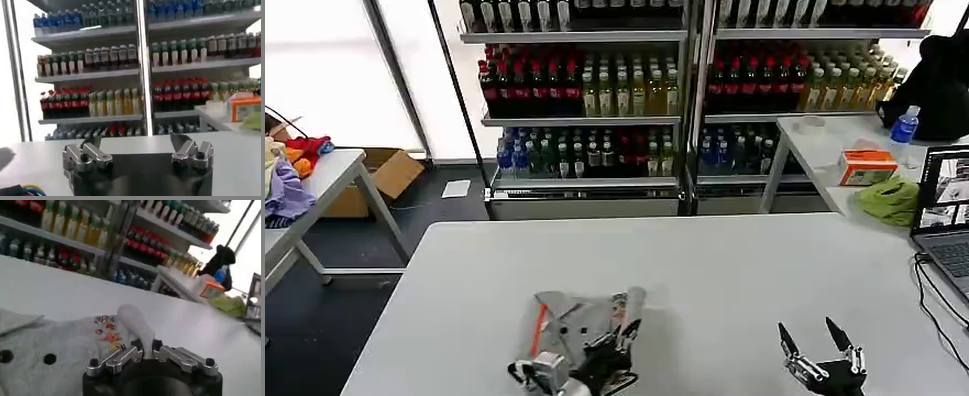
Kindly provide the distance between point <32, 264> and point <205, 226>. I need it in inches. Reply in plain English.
Point <32, 264> and point <205, 226> sit about 59.8 in from each other.

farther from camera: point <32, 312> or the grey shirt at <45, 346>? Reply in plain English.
In terms of distance to the camera, between point <32, 312> and the grey shirt at <45, 346> the larger belongs to point <32, 312>.

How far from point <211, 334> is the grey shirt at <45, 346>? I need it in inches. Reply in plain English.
The estimated distance from point <211, 334> to the grey shirt at <45, 346> is 19.5 in.

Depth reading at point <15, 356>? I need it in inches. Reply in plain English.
The distance from the camera to point <15, 356> comes out to 8.8 in.

